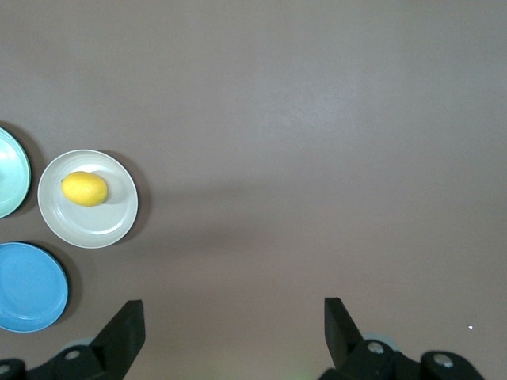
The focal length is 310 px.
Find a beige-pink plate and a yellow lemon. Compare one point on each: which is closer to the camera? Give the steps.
Beige-pink plate: at (95, 225), depth ≈ 61.4 cm
Yellow lemon: at (83, 188), depth ≈ 54.7 cm
Comparison: 54.7 < 61.4
Closer: yellow lemon
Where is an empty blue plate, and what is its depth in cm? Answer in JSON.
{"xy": [28, 285], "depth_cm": 64.0}
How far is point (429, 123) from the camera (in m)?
0.58
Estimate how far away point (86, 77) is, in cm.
58.4
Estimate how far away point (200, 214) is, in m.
0.62
